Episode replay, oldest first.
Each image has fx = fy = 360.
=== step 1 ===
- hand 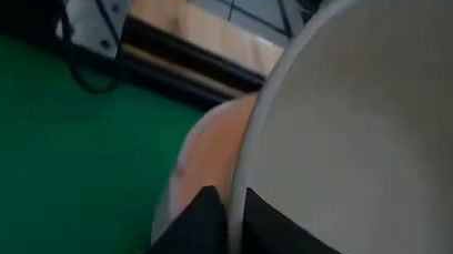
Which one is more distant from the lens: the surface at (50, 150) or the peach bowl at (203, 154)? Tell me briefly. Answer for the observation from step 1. Looks like the surface at (50, 150).
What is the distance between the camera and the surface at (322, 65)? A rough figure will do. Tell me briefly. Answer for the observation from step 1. Maybe 13 cm.
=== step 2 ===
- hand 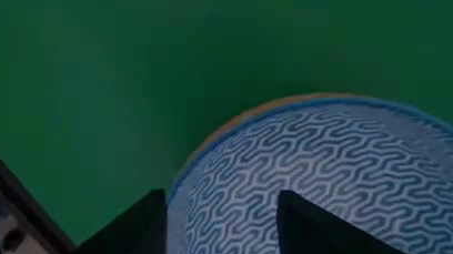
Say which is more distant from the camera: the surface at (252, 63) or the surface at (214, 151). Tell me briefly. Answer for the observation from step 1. Farther: the surface at (252, 63)
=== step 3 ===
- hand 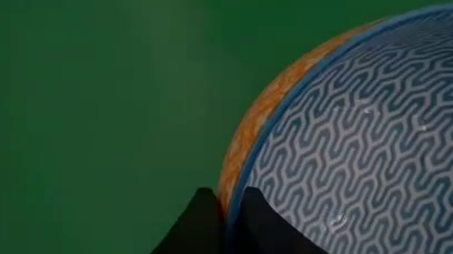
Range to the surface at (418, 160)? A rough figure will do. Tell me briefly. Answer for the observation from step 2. Close to 12 cm.
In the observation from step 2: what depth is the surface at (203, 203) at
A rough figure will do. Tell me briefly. Estimated at 12 cm.
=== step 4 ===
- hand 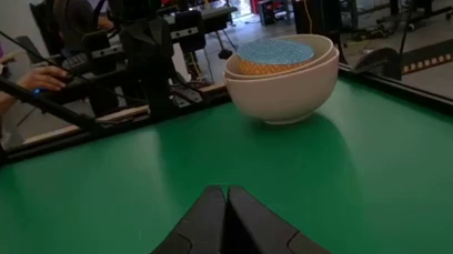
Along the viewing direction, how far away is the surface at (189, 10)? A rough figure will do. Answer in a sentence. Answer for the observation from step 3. That's 21 cm.
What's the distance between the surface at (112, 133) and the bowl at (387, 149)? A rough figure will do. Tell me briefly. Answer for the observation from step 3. approx 14 cm
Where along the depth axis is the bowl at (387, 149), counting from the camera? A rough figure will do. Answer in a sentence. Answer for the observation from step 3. Its depth is about 13 cm.
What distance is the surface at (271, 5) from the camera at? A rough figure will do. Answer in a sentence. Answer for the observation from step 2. It's roughly 16 cm from the lens.
